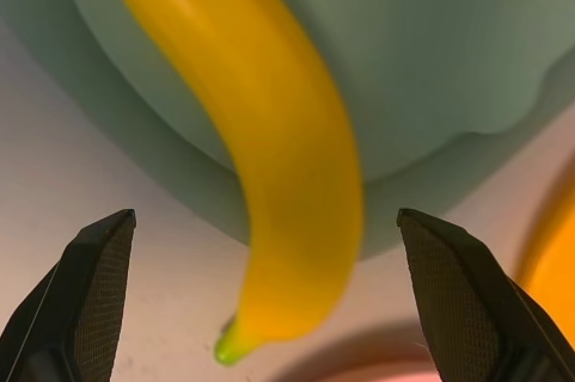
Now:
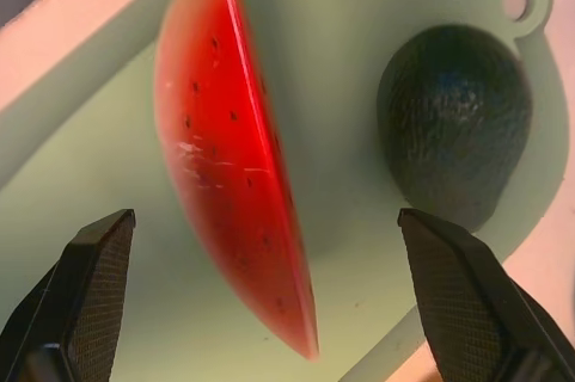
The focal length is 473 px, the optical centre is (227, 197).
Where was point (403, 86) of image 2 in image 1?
out of view
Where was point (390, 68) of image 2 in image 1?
out of view
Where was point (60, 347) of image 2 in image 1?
on the gripper
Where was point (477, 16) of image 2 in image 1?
out of view
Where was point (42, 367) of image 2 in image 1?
on the gripper
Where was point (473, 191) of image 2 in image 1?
out of view
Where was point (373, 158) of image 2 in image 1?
out of view
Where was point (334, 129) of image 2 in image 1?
out of view
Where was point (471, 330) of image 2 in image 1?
on the gripper
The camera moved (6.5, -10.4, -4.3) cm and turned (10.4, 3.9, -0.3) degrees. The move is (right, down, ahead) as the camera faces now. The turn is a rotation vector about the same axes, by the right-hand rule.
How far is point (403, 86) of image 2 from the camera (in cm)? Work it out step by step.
Same point in image 1: out of view, so can't triangulate
Estimated depth ≈ 18.9 cm
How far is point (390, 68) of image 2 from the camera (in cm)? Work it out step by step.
Same point in image 1: out of view, so can't triangulate
Estimated depth ≈ 20.1 cm
